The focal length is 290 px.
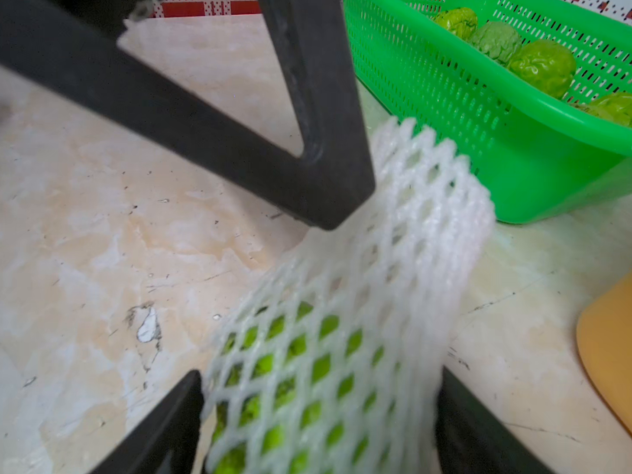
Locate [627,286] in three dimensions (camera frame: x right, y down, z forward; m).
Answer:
(0.152, 0.022, 0.145)

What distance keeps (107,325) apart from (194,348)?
0.147 feet

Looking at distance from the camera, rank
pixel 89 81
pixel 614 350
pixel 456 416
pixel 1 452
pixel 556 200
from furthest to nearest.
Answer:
pixel 556 200
pixel 614 350
pixel 1 452
pixel 456 416
pixel 89 81

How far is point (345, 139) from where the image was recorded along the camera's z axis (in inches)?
2.38

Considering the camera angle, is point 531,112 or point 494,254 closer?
point 531,112

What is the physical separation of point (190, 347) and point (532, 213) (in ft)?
0.787

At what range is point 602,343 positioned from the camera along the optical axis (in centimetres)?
15.6

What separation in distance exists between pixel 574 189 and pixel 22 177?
362 mm

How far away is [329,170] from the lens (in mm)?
61

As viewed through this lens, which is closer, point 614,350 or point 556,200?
point 614,350

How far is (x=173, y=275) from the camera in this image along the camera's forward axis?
16.6 centimetres

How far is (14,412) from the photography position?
0.392ft

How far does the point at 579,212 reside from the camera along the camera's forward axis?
0.855ft

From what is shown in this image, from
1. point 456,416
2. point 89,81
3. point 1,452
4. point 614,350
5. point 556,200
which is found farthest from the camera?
point 556,200

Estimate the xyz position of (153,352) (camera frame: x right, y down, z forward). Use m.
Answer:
(-0.078, 0.051, 0.140)

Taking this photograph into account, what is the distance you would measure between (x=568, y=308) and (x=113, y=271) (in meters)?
0.282

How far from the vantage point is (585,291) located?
20.6cm

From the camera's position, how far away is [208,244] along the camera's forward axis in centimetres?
18.2

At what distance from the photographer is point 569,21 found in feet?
1.066

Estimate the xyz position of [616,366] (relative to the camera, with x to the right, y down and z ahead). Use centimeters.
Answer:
(14.8, 5.9, 14.9)

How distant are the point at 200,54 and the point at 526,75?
369mm

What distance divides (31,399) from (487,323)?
0.229 metres

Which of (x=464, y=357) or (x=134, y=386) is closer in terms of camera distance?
(x=134, y=386)
